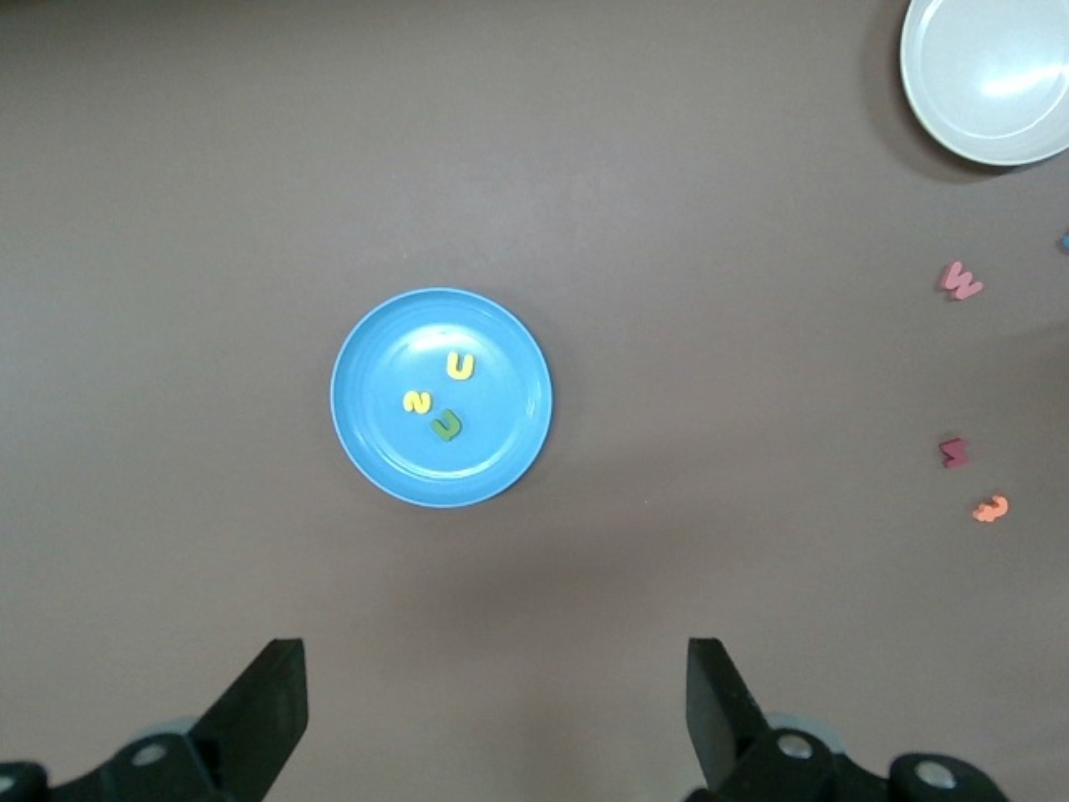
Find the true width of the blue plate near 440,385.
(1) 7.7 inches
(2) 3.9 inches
1
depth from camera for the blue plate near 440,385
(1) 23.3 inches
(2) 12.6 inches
1
